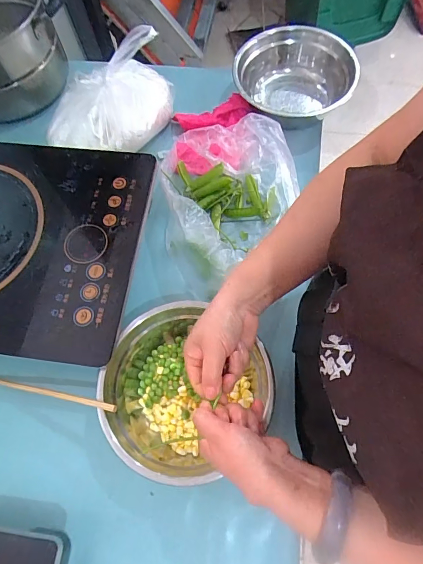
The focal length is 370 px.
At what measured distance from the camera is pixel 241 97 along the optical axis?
25.23 inches

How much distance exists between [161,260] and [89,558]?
0.402 metres

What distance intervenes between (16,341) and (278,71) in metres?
0.660

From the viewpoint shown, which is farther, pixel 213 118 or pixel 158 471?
pixel 213 118

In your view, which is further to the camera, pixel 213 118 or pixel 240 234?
pixel 213 118

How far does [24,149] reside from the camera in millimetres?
576

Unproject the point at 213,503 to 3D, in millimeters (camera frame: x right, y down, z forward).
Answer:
(2, 278, 457)

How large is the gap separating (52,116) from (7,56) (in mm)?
116

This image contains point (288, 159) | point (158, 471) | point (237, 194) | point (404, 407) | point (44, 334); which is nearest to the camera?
point (404, 407)

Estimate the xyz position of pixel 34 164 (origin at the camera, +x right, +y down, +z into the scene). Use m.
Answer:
(-0.270, -0.178, 0.562)

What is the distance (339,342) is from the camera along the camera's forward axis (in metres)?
0.293

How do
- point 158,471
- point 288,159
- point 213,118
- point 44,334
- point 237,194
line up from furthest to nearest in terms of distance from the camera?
point 213,118 > point 237,194 > point 288,159 > point 44,334 > point 158,471

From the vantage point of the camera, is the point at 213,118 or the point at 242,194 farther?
the point at 213,118

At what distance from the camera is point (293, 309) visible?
0.510 metres

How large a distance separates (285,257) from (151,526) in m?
0.368

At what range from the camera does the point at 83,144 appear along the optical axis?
59.7cm

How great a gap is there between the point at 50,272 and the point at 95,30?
1.345 metres

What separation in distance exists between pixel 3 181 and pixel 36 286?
7.47 inches

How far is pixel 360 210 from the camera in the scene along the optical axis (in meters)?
0.262

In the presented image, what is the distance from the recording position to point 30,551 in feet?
1.281

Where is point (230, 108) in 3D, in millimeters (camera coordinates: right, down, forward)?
(33, -306, 653)

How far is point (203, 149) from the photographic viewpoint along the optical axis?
59.4 cm

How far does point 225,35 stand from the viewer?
1.989 metres
